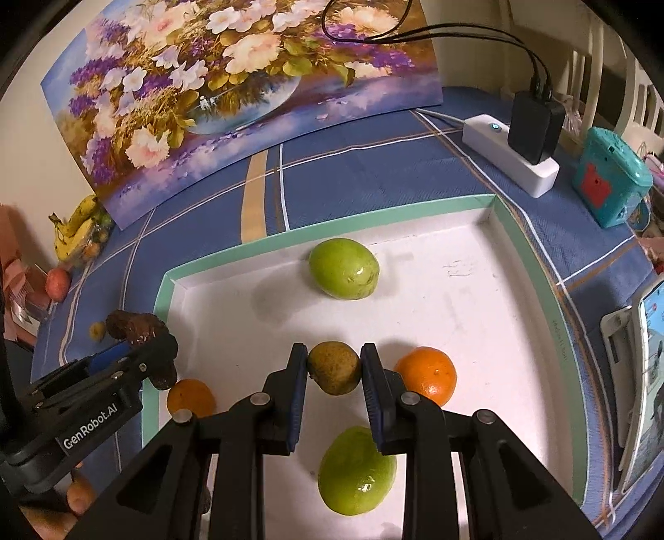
Prompt: Which is the more distant of pixel (238, 397) and pixel (219, 120)?
Response: pixel (219, 120)

Prompt: Depth to pixel (377, 105), please. I need it in meters. Leave out the unit.
Response: 0.284

Prompt: Estimate how far from the lens pixel (251, 219) is. I need it in meters. Leave out the unit.
Response: 0.233

Prompt: Check whether pixel (114, 229) lies at a greater depth than pixel (312, 303). Answer yes or no.
Response: Yes.

